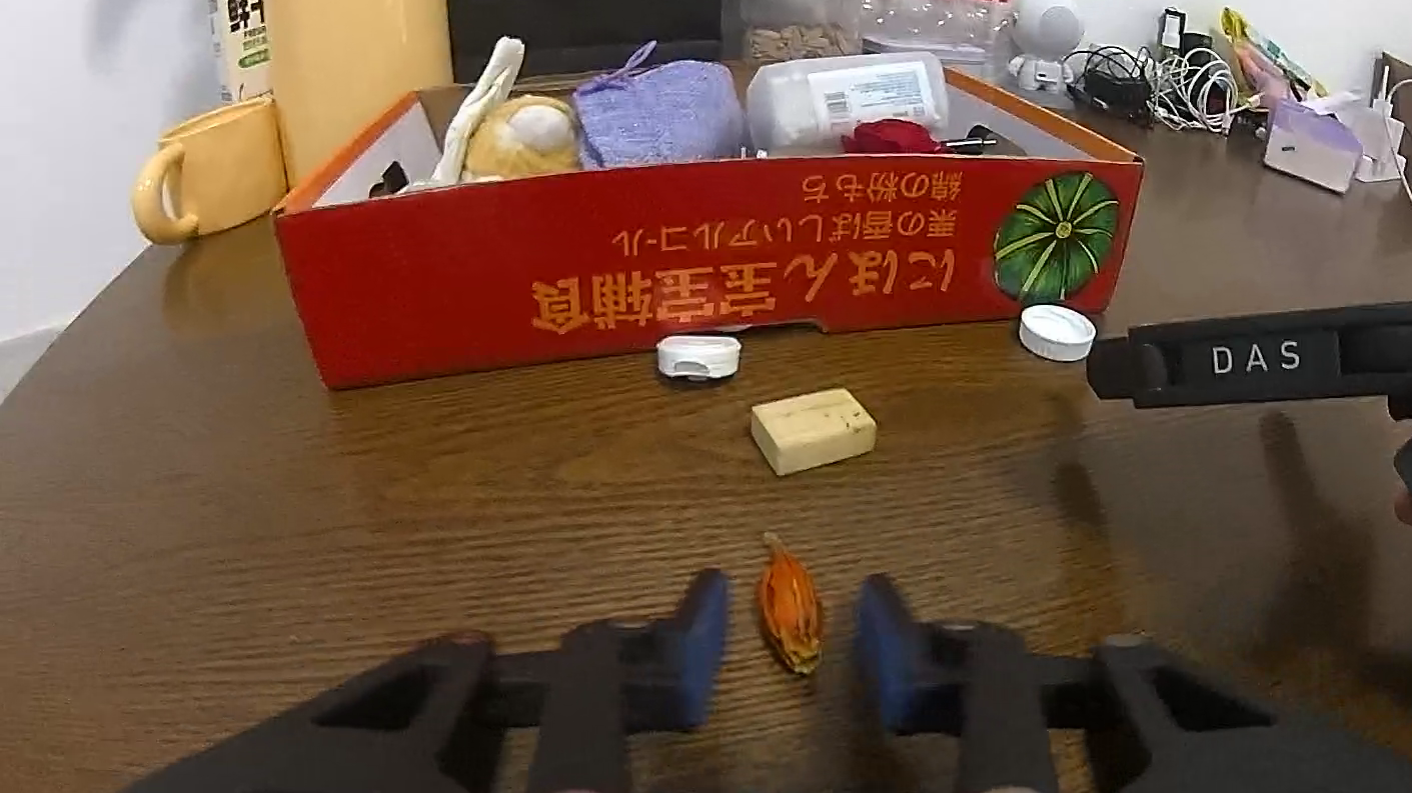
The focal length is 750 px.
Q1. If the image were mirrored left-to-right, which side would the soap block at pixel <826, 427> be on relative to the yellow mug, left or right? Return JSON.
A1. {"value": "left"}

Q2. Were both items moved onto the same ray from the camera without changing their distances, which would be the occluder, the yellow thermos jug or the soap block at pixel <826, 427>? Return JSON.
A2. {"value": "the soap block"}

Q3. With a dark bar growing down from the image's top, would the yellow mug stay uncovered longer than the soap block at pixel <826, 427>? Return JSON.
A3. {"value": "no"}

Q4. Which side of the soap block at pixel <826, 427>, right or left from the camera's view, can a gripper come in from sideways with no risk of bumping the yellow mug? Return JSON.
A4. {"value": "right"}

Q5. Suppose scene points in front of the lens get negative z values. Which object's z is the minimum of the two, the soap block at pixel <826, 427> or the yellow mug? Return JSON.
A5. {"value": "the yellow mug"}

